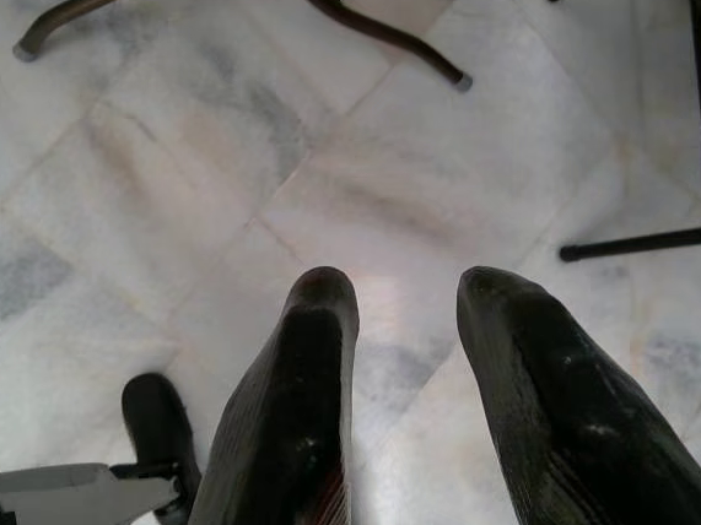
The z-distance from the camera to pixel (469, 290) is 9.7 centimetres.
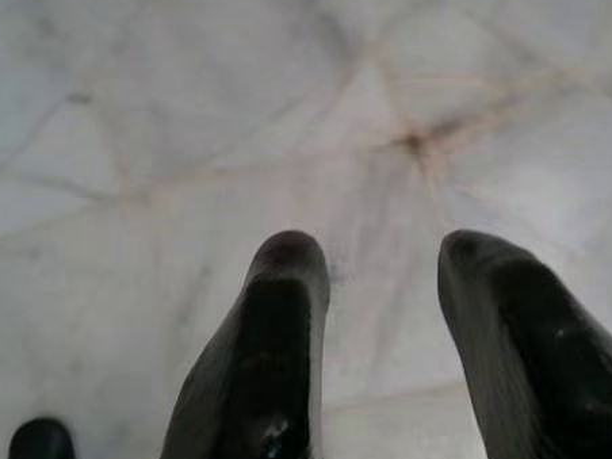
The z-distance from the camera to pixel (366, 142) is 75.3 centimetres.
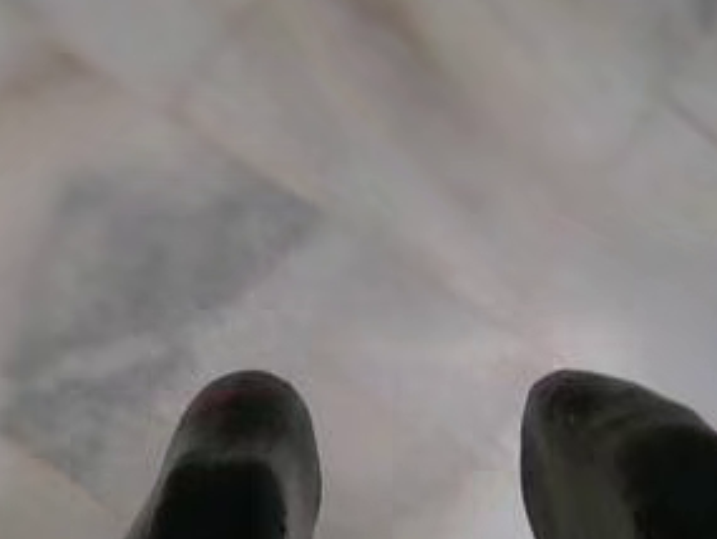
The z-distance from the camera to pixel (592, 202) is 70.2 centimetres.
